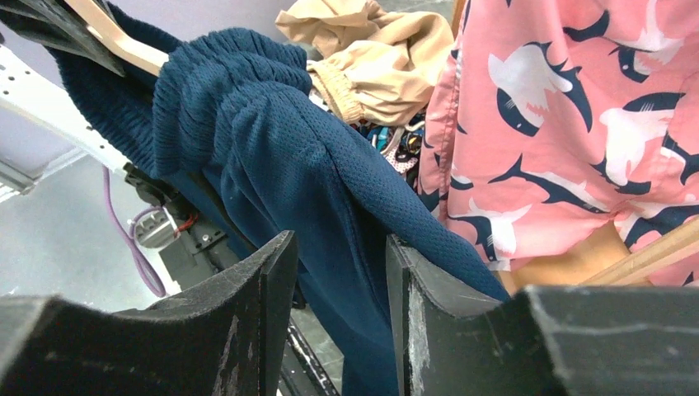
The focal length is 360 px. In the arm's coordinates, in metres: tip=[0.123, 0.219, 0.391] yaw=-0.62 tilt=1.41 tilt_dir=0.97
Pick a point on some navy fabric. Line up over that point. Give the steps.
Navy fabric: at (273, 157)
Where the gripper would land: (342, 241)
Error right in the picture ≈ -0.023 m
Error up in the picture ≈ 0.023 m
Picture right, in the arm's axes = (cos(yaw), sin(yaw)) = (cos(-0.62), sin(-0.62)) = (0.814, -0.581)
Picture up, in the arm's axes = (-sin(yaw), cos(yaw)) = (0.581, 0.814)
Move = error right × picture right + error up × picture up = -0.023 × (0.814, -0.581) + 0.023 × (0.581, 0.814) = (-0.005, 0.032) m
Goal = tip + move = (0.123, 0.219) + (-0.005, 0.032) = (0.118, 0.251) m
Length of the move = √((-0.005)² + 0.032²) = 0.032 m
Lined up before moving (within 0.02 m)? 0.032 ≥ 0.02, so no
